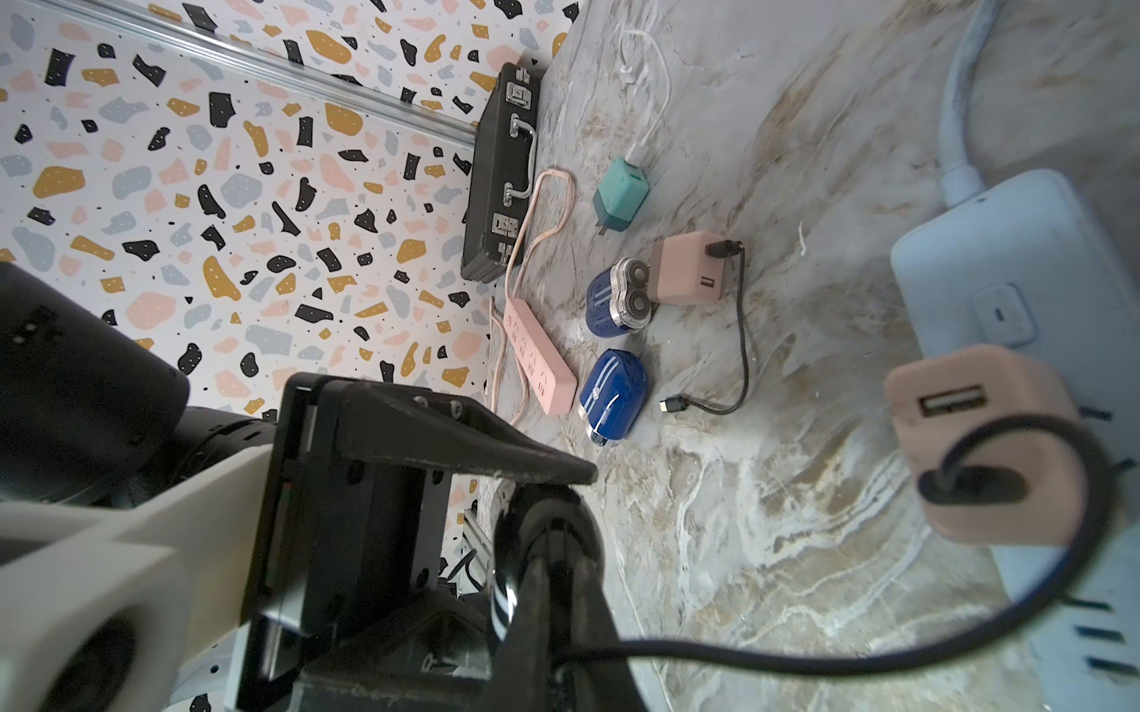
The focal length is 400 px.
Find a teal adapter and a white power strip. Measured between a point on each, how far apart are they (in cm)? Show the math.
Teal adapter: at (620, 194), depth ≈ 33.9 cm
White power strip: at (1017, 277), depth ≈ 11.6 cm
Gap across the image ≈ 13.4 cm
Depth gap = 33.9 - 11.6 = 22.3 cm
Total distance = √(gap across the image² + depth gap²) = √(13.4² + 22.3²) = 26.0 cm
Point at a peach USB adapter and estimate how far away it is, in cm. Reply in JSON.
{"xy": [987, 444], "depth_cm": 8.6}
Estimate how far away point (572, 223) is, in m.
0.481
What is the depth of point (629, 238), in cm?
36.2
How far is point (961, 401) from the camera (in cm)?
9.2
